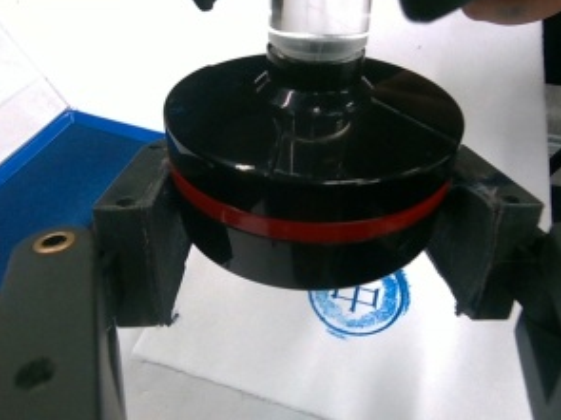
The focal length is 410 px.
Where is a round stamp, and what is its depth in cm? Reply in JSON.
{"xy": [358, 310], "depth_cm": 16.9}
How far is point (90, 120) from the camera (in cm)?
23.8
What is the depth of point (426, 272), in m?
0.18
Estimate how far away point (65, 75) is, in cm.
30.4
